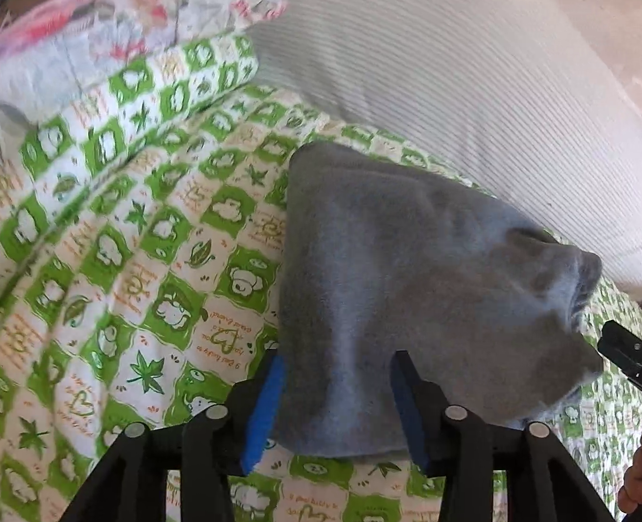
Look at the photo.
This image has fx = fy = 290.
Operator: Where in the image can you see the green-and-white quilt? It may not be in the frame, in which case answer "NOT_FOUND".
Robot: (105,293)
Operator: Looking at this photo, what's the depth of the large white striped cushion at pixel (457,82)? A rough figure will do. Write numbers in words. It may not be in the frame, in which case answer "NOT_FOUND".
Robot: three hundred eighteen millimetres
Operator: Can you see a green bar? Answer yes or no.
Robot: no
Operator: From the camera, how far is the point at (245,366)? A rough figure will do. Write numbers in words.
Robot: one hundred fifty-seven millimetres
